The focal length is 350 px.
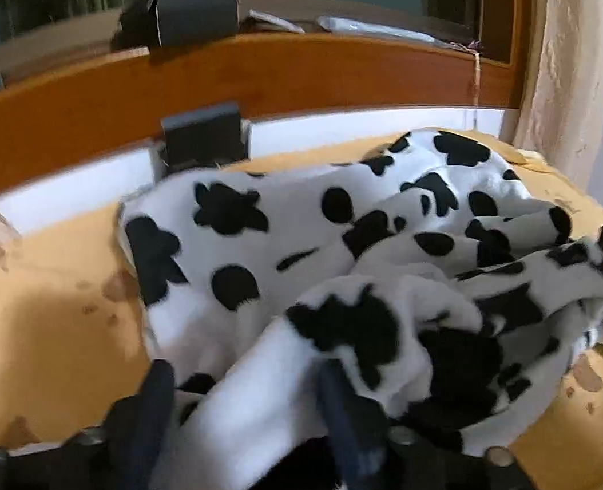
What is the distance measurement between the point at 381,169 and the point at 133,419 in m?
0.330

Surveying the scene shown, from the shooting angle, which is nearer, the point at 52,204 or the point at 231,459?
the point at 231,459

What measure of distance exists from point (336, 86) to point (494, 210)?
274mm

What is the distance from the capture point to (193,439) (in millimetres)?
91

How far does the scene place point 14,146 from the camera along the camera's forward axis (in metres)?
0.281

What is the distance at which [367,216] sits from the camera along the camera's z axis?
28.3 cm

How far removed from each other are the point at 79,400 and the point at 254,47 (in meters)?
0.397

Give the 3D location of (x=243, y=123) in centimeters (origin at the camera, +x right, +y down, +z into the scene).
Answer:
(-6.7, -14.9, 41.0)

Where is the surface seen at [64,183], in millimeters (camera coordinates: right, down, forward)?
(-272, -79, 340)

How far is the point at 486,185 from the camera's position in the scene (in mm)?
338

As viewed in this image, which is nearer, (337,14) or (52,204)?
(52,204)

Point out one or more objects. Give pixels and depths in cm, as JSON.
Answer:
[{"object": "dark box", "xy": [202, 140], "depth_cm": 38.3}, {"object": "wooden headboard", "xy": [310, 77], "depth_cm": 43.4}]

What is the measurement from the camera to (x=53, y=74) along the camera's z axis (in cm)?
27.4

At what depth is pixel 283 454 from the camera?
0.101 m

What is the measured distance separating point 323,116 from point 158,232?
335 mm

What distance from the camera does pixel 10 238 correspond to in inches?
12.01

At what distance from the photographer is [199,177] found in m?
0.299

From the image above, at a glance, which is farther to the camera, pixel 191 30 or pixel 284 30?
pixel 284 30
